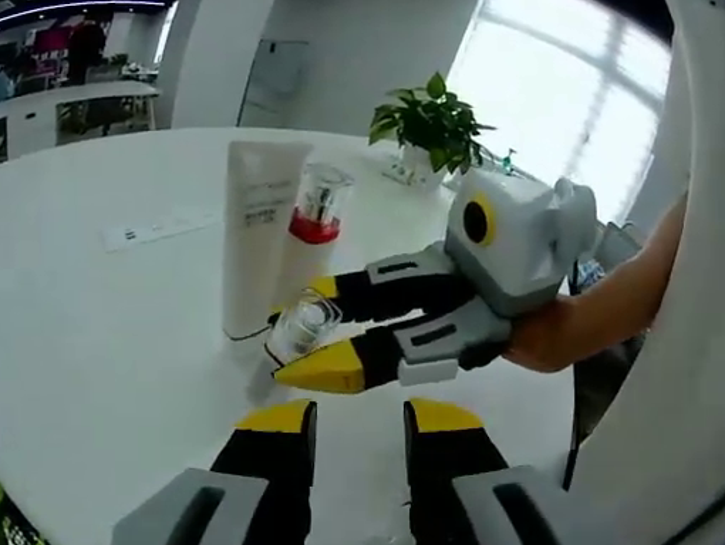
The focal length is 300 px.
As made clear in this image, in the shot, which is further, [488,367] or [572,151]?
[572,151]

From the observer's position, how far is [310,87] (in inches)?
103.49

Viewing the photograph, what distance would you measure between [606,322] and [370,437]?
20.7cm

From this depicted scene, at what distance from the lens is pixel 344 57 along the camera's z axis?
234.8 cm

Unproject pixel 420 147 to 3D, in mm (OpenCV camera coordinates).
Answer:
(181, -389, 869)

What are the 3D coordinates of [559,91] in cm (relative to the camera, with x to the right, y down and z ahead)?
(151.1, -135.4, 160.8)

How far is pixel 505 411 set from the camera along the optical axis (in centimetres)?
28.7

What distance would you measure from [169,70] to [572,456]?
3076 millimetres

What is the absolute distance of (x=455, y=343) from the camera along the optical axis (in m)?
0.151

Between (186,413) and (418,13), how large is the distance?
296.8cm

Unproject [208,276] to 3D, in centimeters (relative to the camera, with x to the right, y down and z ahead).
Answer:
(-17.4, 0.6, 30.9)

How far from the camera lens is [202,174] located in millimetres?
521

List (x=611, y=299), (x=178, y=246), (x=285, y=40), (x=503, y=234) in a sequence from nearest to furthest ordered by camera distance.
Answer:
(x=503, y=234) < (x=611, y=299) < (x=178, y=246) < (x=285, y=40)

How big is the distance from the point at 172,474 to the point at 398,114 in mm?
1015

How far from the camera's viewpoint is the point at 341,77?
243.7cm

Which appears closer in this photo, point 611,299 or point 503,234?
point 503,234

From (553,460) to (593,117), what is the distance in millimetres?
2422

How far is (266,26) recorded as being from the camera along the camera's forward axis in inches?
102.48

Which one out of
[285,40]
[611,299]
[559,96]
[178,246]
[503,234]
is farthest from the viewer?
[285,40]

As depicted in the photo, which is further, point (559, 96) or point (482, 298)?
point (559, 96)

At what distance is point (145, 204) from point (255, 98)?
324.0 centimetres

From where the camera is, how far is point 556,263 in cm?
14.1

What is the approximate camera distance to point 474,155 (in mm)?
913
